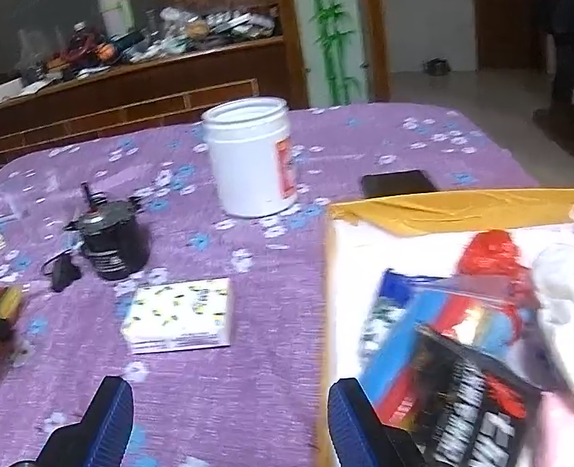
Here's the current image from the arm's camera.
* **depth margin point (550, 25) over the phone at pixel (397, 184):** 73.9 inches.
* **depth separation point (475, 344) to the yellow-rimmed box at pixel (455, 211):** 6.0 inches.
* **lens-to-point (205, 409) distance:** 9.9 inches.
* **camera range to point (288, 1):** 45.5 inches.
